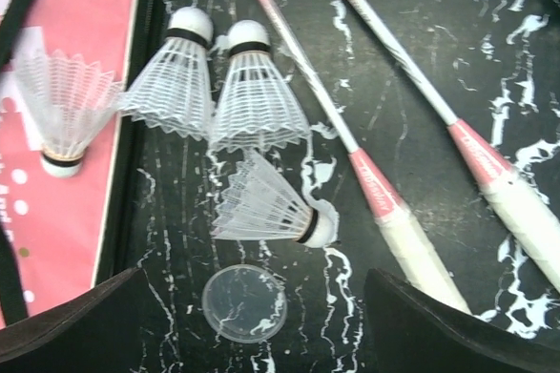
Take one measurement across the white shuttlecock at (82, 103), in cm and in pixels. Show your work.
True size: about 6.5 cm
Edge pixels: (32, 120), (120, 91)
Size in the image = sqrt((120 - 32)^2 + (120 - 91)^2) = 93 px
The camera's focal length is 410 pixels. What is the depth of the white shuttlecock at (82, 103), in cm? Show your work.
Depth = focal length * true size / size in the image = 410 * 6.5 / 93 = 28.7 cm
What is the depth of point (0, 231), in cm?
32.1
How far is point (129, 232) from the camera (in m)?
0.324
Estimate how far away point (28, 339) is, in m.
0.083
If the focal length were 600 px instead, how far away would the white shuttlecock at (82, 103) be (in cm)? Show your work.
Depth = focal length * true size / size in the image = 600 * 6.5 / 93 = 41.9 cm
